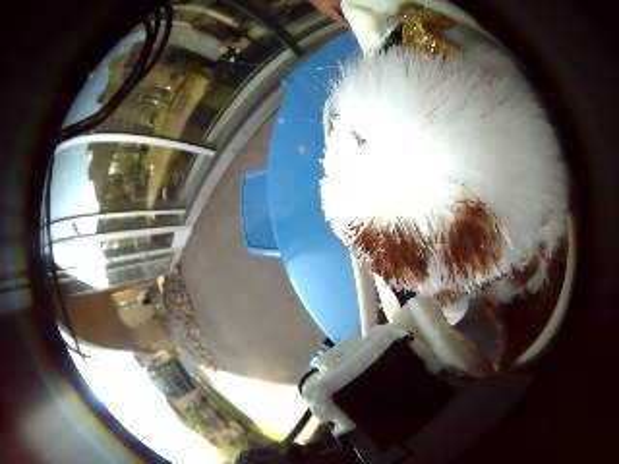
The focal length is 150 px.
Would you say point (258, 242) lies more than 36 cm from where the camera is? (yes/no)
yes

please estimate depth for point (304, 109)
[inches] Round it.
Around 10 in.

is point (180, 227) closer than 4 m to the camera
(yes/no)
yes

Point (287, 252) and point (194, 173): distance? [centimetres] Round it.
It comes to 191 cm.

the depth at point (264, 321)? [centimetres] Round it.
Close to 154 cm.

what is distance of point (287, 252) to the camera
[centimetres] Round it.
32 cm, roughly.

